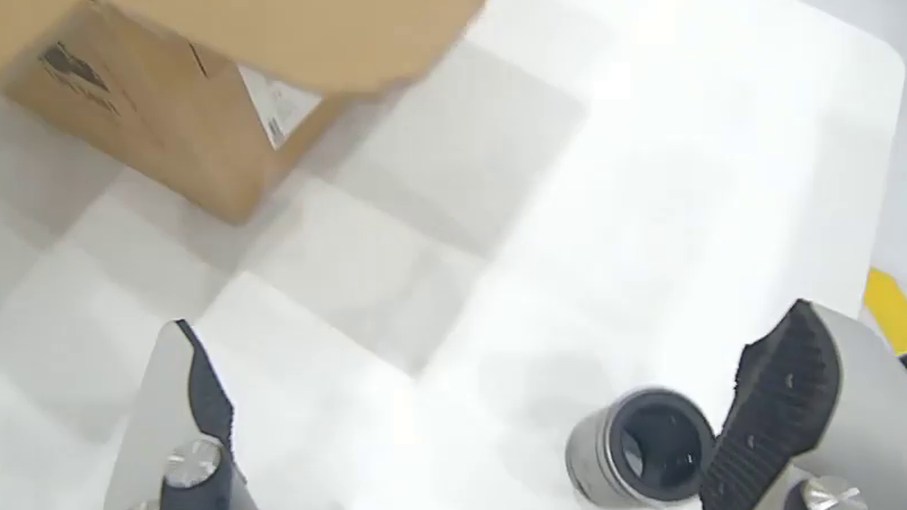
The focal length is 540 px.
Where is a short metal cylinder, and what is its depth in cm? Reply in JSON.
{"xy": [636, 452], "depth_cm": 24.8}
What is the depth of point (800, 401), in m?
0.080
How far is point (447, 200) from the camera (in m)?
0.345
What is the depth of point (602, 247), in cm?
34.3
